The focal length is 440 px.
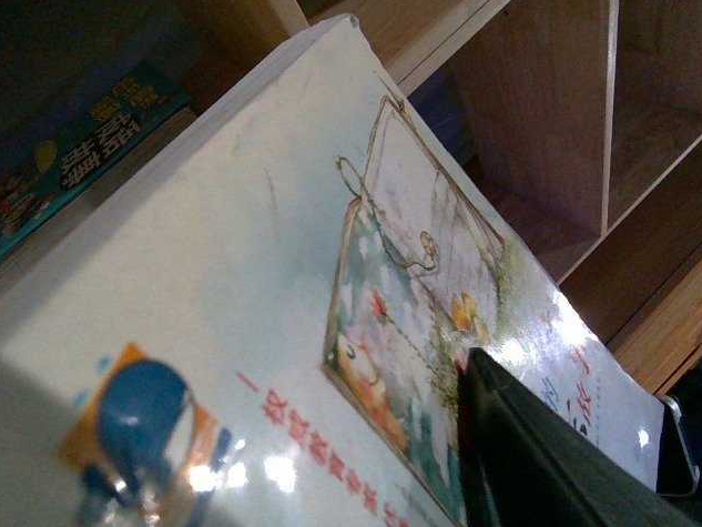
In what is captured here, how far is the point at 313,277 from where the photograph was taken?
0.253ft

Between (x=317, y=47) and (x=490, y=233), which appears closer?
(x=317, y=47)

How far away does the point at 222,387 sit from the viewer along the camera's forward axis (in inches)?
2.38

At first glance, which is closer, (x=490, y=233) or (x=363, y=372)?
(x=363, y=372)

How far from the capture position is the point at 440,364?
0.307 ft

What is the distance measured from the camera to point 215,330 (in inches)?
2.47

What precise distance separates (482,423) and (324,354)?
0.037 m

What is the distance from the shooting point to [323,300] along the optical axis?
0.077 m

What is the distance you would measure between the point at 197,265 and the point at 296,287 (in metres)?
0.017

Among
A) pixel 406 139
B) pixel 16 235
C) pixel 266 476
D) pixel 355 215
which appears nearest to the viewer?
pixel 266 476

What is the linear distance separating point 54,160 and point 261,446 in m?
0.483

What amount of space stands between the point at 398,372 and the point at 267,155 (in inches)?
1.83

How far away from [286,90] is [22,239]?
38.0cm

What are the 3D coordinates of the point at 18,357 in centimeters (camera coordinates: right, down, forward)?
(-3.6, 1.0, 4.7)

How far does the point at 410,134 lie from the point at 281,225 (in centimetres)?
5.9

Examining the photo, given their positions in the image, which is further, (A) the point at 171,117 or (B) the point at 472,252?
(A) the point at 171,117

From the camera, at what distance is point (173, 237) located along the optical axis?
0.063 m

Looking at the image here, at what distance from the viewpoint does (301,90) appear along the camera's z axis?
91 millimetres

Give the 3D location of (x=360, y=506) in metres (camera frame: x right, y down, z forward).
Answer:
(0.002, 0.038, 0.068)

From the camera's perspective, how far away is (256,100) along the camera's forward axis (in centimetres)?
8.2

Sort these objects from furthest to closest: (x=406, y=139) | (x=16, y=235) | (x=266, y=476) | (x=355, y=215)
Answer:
(x=16, y=235), (x=406, y=139), (x=355, y=215), (x=266, y=476)

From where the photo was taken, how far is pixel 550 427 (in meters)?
0.072

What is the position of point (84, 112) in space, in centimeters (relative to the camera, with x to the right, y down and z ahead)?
(-29.0, -16.5, 47.9)
